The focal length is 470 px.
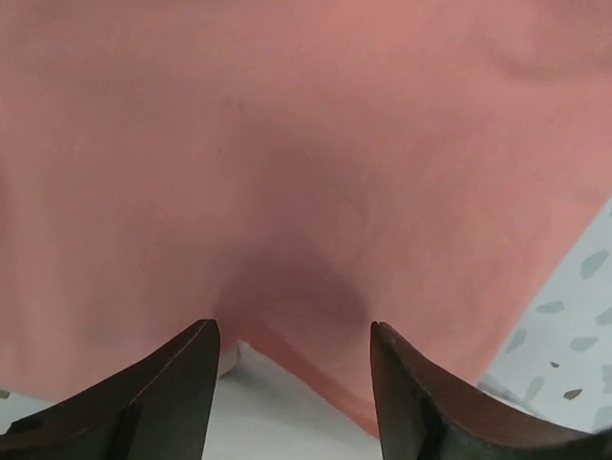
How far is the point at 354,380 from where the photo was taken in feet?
0.51

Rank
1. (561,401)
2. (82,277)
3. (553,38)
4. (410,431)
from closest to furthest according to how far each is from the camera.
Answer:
(410,431)
(553,38)
(82,277)
(561,401)

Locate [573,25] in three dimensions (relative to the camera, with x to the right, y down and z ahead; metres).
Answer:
(0.069, -0.053, 0.120)

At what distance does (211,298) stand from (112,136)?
0.185 feet

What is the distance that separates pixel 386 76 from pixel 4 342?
0.467ft

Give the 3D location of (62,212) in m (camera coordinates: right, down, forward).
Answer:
(-0.073, -0.005, 0.140)

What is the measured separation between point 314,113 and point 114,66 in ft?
0.19

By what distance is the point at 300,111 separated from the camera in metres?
0.14

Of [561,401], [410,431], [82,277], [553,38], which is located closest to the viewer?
[410,431]

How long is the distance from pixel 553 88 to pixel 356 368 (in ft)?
0.34

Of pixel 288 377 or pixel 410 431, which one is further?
pixel 288 377

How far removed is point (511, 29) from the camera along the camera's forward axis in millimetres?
123

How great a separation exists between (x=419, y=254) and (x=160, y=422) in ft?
0.29

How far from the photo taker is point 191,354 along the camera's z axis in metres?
0.11

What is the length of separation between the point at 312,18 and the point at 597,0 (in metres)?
0.07

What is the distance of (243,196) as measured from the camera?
14.2 centimetres

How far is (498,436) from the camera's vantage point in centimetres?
5.8

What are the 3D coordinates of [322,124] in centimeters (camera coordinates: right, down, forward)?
(0.5, -3.0, 13.5)

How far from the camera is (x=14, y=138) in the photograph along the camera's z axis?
5.29 inches

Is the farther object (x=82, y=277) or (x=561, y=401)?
(x=561, y=401)

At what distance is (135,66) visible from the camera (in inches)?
5.16

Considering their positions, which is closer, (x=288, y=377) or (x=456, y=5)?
(x=456, y=5)

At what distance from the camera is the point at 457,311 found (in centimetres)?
15.0
